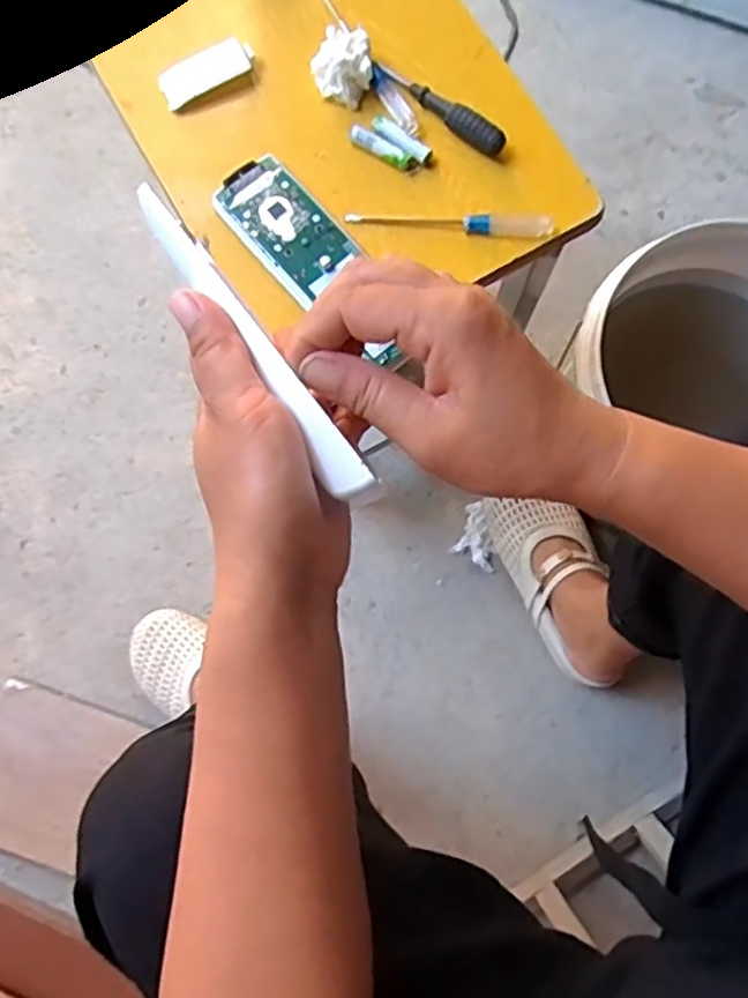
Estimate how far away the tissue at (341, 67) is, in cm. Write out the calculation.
Opposite edges: (341, 27), (341, 105)
Actual size across the view ≈ 4.9 cm
Size in the image = 105 - 27 = 78 px
Focal length ≈ 720 px
Depth = focal length × actual size / size in the image = 720 × 4.9 / 78 = 45.2 cm
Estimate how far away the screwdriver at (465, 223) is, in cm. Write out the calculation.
Opposite edges: (345, 219), (555, 228)
Actual size across the view ≈ 13.0 cm
Size in the image = √((555 - 345)² + (228 - 219)²) = 210 px
Depth = focal length × actual size / size in the image = 720 × 13.0 / 210 = 44.6 cm
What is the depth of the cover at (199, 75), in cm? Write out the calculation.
Opposite edges: (163, 95), (250, 50)
Actual size across the view ≈ 6.3 cm
Size in the image = √((250 - 163)² + (95 - 50)²) = 98 px
Depth = focal length × actual size / size in the image = 720 × 6.3 / 98 = 46.3 cm
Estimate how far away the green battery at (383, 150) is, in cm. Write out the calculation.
Opposite edges: (350, 130), (413, 168)
Actual size across the view ≈ 4.6 cm
Size in the image = √((413 - 350)² + (168 - 130)²) = 74 px
Depth = focal length × actual size / size in the image = 720 × 4.6 / 74 = 44.8 cm
